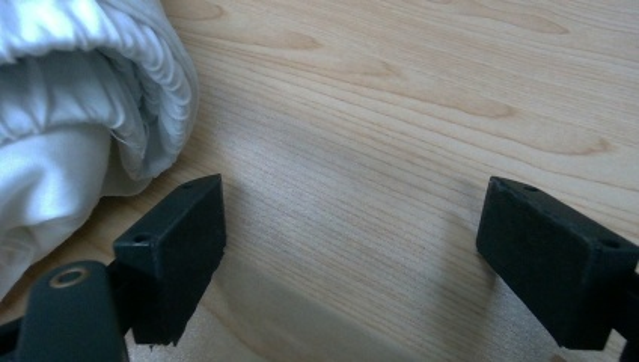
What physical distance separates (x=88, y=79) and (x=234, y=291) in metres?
0.067

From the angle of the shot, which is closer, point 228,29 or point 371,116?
point 371,116

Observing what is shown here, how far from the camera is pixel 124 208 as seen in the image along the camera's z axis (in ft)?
0.358

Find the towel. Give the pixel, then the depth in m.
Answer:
[68, 113], 0.073 m

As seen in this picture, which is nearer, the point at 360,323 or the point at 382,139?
the point at 360,323

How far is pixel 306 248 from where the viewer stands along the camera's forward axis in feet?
0.337

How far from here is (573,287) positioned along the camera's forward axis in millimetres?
61

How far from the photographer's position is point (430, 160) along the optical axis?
11.8 cm

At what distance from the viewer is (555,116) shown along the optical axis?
127mm

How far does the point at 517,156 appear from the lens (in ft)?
0.389

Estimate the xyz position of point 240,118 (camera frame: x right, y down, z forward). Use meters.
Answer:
(-0.030, -0.024, 0.127)

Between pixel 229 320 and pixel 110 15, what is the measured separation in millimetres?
82

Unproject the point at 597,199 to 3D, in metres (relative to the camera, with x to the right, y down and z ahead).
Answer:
(0.095, 0.007, 0.110)

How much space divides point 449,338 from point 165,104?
104mm

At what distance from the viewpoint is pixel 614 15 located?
0.506 ft

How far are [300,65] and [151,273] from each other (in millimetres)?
106

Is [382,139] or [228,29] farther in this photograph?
[228,29]

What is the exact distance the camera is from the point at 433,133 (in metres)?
0.123
